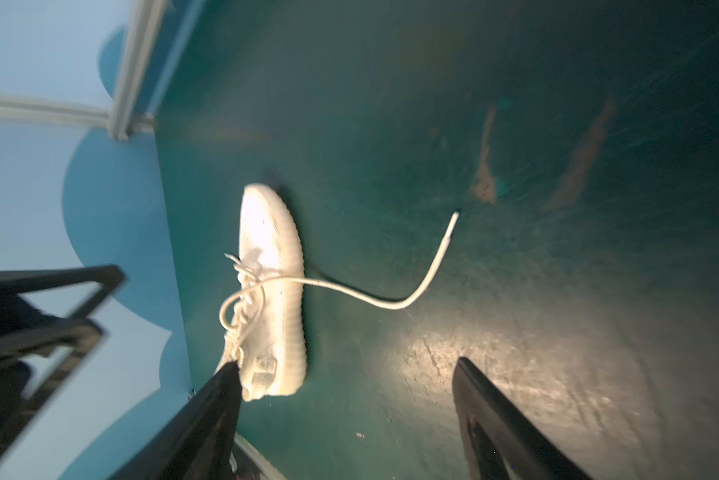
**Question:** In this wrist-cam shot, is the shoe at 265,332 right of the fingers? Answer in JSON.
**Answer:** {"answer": false}

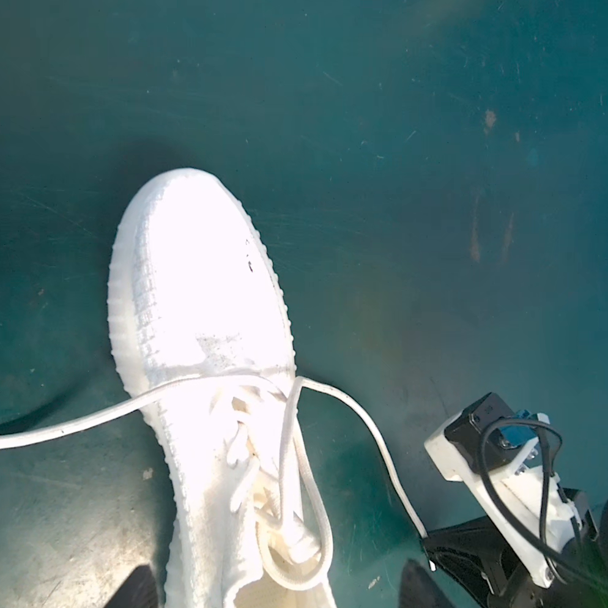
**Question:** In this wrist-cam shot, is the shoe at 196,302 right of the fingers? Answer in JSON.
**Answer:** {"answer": false}

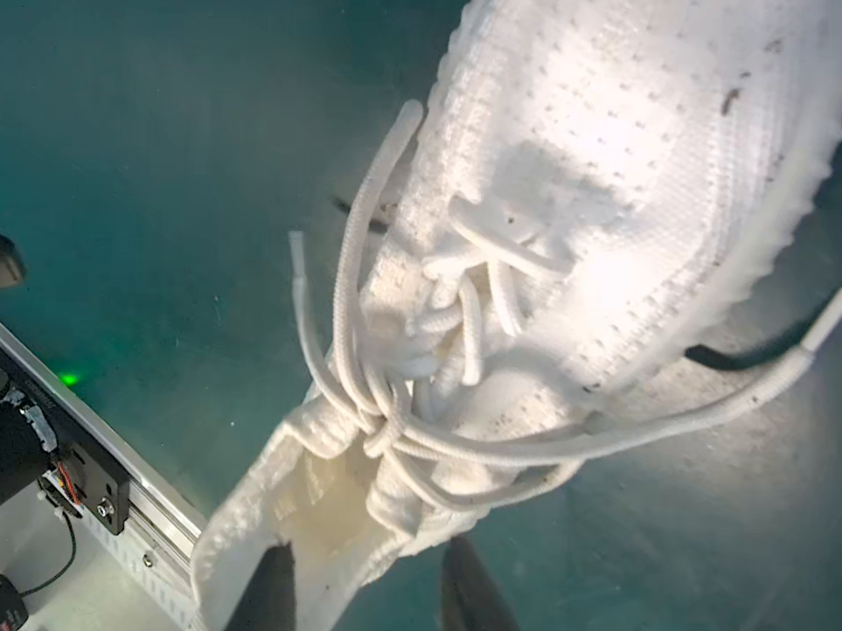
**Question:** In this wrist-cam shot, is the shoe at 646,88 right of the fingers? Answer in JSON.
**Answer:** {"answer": true}

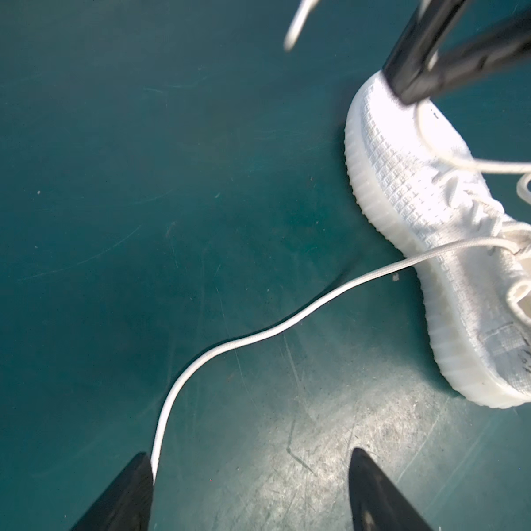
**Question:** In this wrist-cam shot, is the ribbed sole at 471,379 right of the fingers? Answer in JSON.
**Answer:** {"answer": true}

